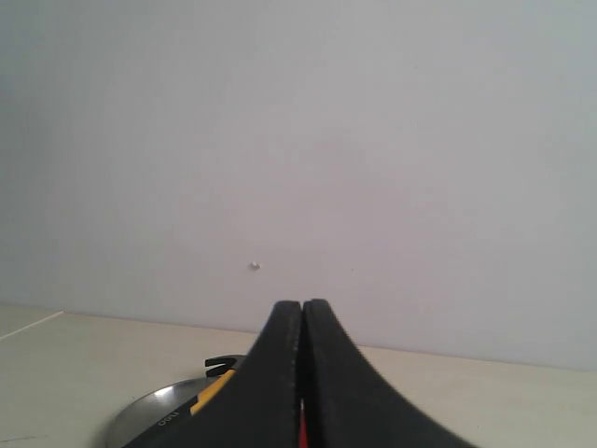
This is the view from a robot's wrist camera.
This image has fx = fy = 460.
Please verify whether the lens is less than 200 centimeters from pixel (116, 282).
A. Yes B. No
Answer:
A
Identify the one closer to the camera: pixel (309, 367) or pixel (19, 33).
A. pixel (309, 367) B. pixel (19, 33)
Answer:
A
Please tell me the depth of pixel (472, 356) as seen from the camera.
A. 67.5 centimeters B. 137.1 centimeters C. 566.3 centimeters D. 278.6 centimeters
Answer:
A
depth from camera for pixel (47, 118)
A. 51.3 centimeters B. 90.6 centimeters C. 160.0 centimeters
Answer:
B
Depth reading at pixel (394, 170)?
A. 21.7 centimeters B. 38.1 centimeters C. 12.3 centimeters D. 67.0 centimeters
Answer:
D
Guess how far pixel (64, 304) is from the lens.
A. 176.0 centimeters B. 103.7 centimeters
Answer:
B
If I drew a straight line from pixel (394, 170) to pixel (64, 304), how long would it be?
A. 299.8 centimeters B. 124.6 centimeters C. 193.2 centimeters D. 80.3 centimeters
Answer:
D
